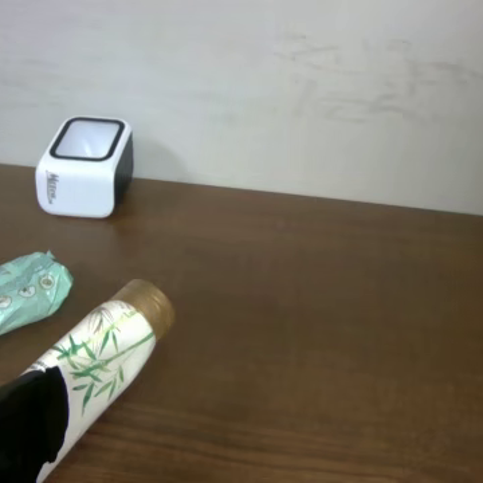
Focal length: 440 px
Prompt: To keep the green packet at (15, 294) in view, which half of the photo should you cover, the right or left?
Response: Right.

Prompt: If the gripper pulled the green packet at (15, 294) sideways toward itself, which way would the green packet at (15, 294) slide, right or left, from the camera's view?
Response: Right.

